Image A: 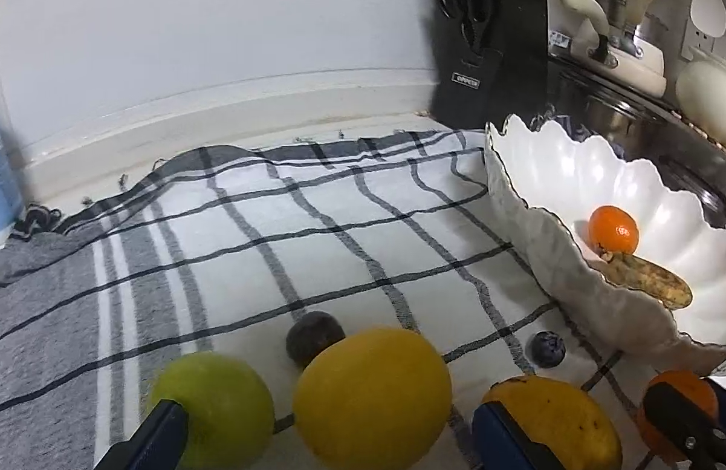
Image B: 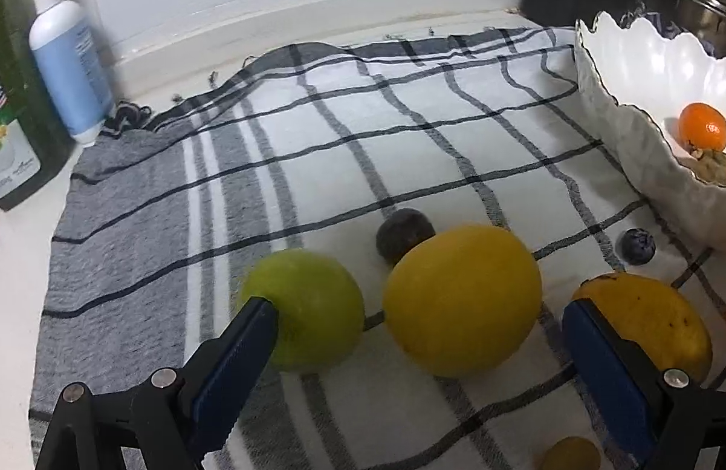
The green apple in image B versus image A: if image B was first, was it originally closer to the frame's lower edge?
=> no
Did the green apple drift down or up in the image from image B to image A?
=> down
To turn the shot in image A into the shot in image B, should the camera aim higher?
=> no
